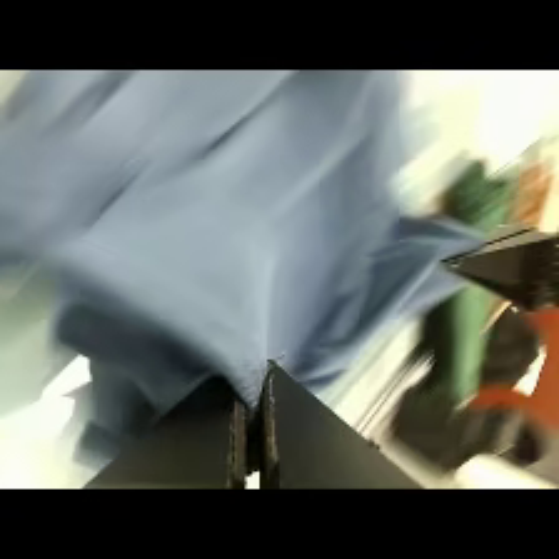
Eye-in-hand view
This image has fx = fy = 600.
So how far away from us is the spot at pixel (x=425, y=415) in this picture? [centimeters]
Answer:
71.3 cm
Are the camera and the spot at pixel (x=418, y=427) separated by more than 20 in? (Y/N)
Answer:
Y
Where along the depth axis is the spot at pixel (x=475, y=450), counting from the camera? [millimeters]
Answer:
687 mm
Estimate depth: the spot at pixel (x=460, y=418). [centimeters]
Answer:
70.2 cm
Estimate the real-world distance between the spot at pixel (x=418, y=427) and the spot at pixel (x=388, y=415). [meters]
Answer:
0.049 m
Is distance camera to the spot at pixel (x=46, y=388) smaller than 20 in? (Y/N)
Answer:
Y
